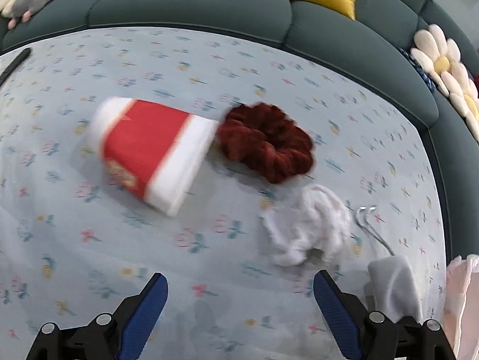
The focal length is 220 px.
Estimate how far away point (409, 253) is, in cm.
20.1
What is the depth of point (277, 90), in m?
0.230
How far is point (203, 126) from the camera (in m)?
0.157
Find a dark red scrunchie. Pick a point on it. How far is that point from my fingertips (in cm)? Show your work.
Where the fingertips would meet: pixel (238, 270), depth ≈ 13.1 cm
Dark red scrunchie: pixel (259, 136), depth ≈ 16.9 cm
Ahead = object depth - fingertip depth = 16.9 - 13.1 = 3.8 cm
Right of the fingertips ≈ 1.6 cm
Down from the fingertips ≈ -9.6 cm
Total distance = sqrt(ahead^2 + right^2 + down^2) = sqrt(3.8^2 + 1.6^2 + (-9.6)^2) = 10.4 cm
